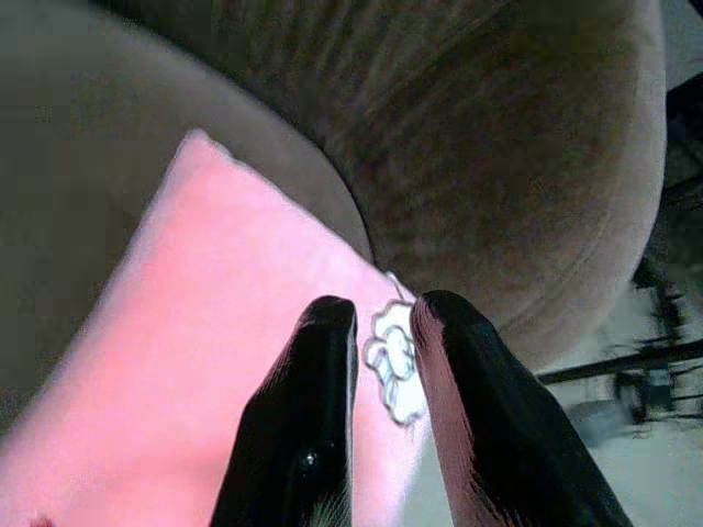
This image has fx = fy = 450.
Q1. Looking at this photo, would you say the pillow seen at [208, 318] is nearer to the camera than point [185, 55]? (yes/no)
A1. yes

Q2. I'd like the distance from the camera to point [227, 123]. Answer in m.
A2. Around 0.513 meters.

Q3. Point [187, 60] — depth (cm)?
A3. Roughly 52.0 centimeters.

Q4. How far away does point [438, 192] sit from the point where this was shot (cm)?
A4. It's 42.7 centimeters away.

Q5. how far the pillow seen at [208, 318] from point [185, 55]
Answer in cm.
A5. Just about 38.2 centimeters.

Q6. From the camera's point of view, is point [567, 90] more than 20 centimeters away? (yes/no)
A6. yes

